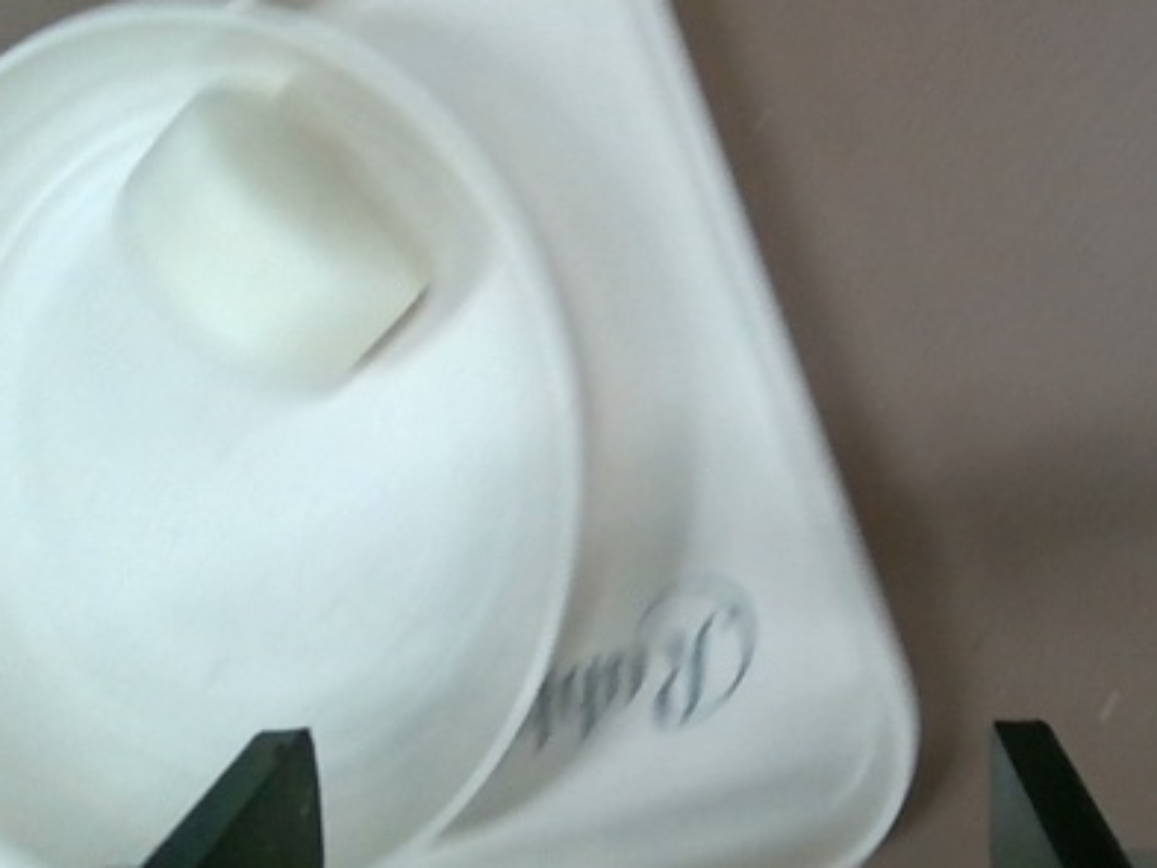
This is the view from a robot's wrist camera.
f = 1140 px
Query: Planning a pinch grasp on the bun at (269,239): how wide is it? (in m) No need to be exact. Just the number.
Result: 0.06
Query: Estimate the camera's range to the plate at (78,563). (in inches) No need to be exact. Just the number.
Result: 11
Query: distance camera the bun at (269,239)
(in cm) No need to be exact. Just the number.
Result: 23
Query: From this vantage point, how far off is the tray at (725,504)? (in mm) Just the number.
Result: 233
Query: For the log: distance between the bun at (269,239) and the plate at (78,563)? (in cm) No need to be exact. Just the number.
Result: 11
